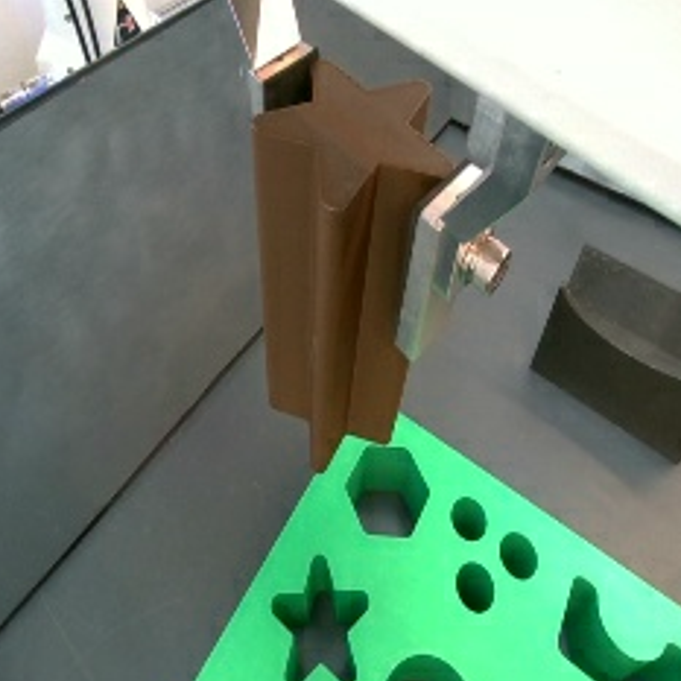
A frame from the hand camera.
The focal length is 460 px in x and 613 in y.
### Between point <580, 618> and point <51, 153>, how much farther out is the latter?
4.6 cm

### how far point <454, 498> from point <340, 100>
21.8 cm

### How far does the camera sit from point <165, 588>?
31.2 cm

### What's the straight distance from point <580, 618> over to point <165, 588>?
27.1 cm

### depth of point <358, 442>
31.4 cm

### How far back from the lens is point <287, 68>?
13.8 cm

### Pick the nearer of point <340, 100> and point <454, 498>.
Point <340, 100>

